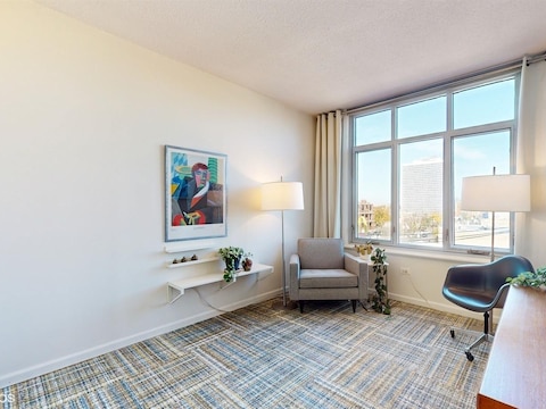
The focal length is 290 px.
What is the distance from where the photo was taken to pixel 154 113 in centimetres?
275

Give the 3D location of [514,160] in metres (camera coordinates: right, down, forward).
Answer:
(2.49, -0.45, 2.85)

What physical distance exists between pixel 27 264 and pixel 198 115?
1.93 m

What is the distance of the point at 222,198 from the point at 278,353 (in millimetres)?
1685

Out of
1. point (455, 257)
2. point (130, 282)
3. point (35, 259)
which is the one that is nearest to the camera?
point (35, 259)

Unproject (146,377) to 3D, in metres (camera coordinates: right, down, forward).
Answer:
(-0.91, 1.25, 2.11)

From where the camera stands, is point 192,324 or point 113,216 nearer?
point 113,216

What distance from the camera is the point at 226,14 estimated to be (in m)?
2.18

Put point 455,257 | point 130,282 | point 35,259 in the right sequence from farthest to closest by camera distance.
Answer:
point 455,257, point 130,282, point 35,259

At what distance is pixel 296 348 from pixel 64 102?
2.73 meters

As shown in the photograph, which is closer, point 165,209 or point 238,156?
point 165,209

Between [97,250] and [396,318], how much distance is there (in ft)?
9.77

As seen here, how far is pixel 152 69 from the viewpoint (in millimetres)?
2743

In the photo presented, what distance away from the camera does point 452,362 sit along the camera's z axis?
219cm

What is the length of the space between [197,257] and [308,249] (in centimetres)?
146

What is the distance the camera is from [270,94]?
3729 mm

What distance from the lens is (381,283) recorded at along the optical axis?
3420mm

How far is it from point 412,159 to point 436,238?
1030 millimetres

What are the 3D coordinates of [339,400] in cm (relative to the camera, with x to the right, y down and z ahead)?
(43, 126, 182)

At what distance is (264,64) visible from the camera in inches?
116

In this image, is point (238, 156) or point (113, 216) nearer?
point (113, 216)

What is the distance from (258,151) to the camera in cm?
369

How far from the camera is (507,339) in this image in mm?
1122
